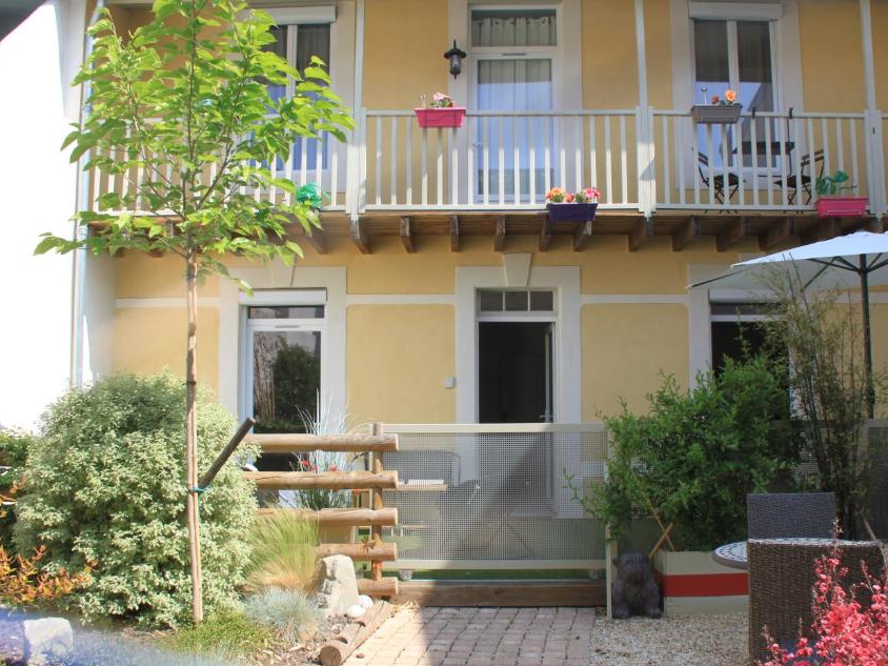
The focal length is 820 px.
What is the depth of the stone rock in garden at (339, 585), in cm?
492.2
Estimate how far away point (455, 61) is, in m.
8.609
